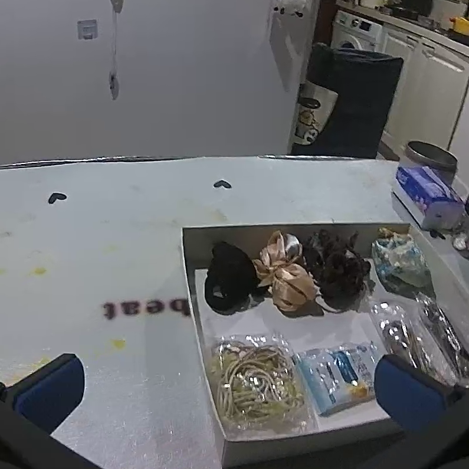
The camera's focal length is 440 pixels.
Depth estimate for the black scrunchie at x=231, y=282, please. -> About 47.0 centimeters
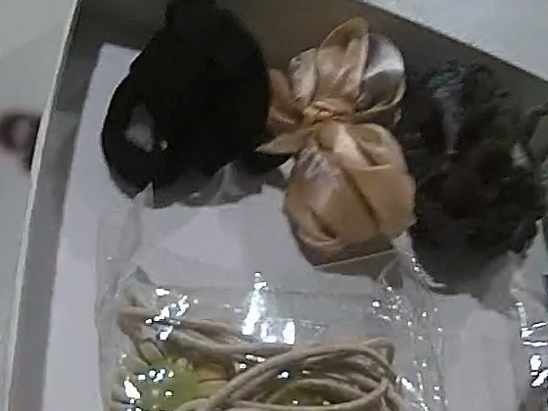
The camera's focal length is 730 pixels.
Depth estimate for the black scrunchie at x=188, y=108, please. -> About 24.9 centimeters
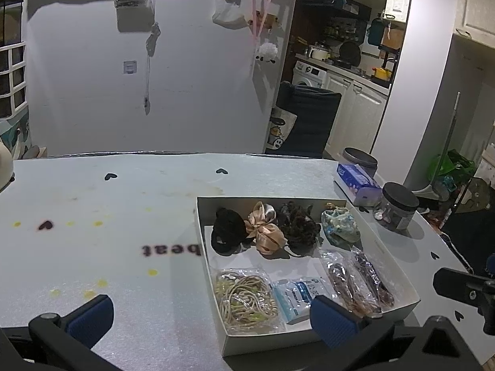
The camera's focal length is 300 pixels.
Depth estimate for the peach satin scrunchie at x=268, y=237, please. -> About 47.5 centimeters
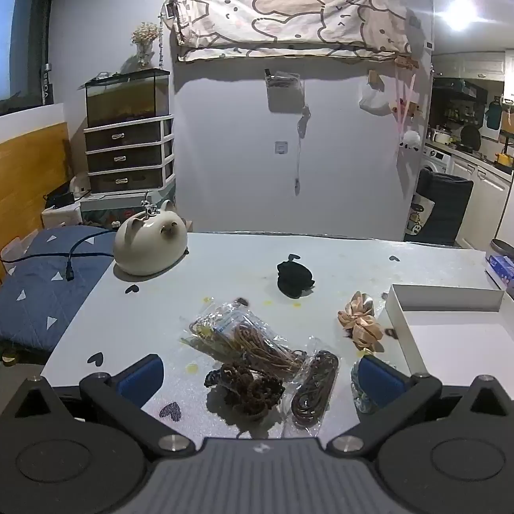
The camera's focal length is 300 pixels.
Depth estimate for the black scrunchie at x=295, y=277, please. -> About 54.7 centimeters
